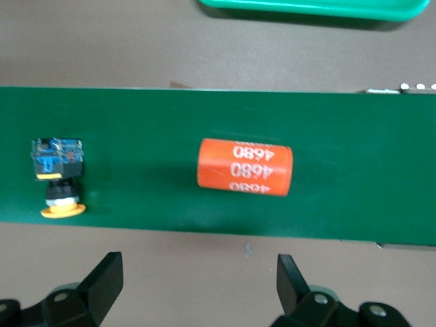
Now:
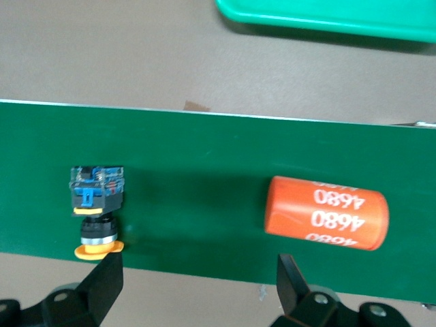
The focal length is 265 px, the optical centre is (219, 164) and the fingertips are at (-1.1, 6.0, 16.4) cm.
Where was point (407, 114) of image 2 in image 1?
[365, 84]
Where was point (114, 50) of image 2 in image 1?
[102, 36]
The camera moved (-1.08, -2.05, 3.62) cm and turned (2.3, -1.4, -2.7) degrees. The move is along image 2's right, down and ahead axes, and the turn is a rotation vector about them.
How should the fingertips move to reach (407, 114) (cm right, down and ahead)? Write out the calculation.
Same point in image 1: (365, 84)
Lens distortion: small
Without the rotation = (365, 84) rotated by (-2.3, 1.4, 2.7) degrees = (375, 102)
Disparity in x = 375 − 407 = -32 px
Pixels from centre = 375 − 219 = 156 px
Depth = (focal length × move right − pixels from centre × move ahead) ÷ disparity = (265 × (-1.08) − 156 × 3.62) ÷ (-32) = (-286.2 − 564.72) ÷ (-32) = -850.92 ÷ (-32) = 26.6 cm
Right of the camera ≈ 19.2 cm
Down from the camera ≈ -5.1 cm
From the fingertips = (right, down, depth) − fingertips = (19.2, -5.1, 26.6) − (-1.1, 6.0, 16.4) = (20.3, -11.1, 10.2) cm
Is that point where the fingertips would close? no
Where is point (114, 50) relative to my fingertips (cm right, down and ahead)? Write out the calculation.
Same point in image 1: (102, 36)
Lens distortion: small
Without the rotation = (102, 36) rotated by (-2.3, 1.4, 2.7) degrees = (117, 45)
Disparity in y = 45 − 50 = -5 px, too small to triangulate
Estimated depth ≈ 29.5 cm
Right of the camera ≈ -11.8 cm
Down from the camera ≈ -12.9 cm
From the fingertips = (right, down, depth) − fingertips = (-11.8, -12.9, 29.5) − (-1.1, 6.0, 16.4) = (-10.7, -18.9, 13.1) cm
Is that point where the fingertips would close? no
